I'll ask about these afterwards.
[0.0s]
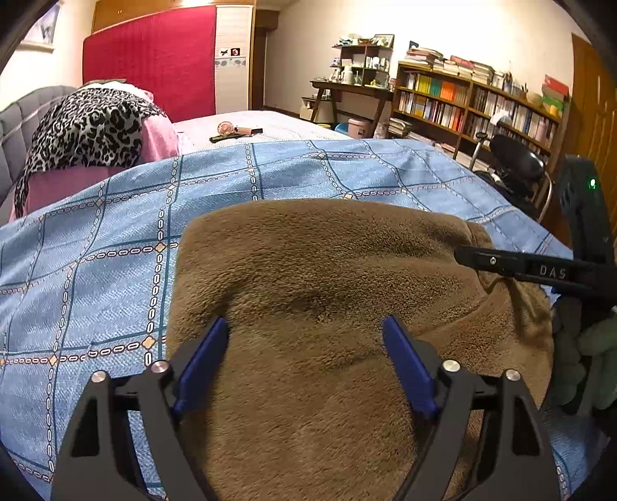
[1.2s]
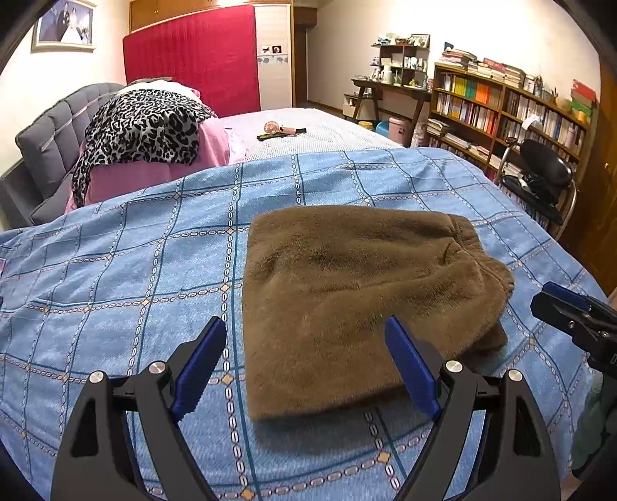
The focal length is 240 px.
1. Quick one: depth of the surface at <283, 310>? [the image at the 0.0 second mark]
~0.11 m
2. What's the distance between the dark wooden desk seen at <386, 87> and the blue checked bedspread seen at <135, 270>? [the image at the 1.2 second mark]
~2.94 m
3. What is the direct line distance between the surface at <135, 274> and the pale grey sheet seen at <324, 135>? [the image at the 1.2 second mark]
~1.37 m
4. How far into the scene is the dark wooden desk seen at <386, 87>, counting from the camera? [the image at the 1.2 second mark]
~2.14 m
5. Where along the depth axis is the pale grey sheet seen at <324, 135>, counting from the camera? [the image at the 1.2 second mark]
~1.36 m
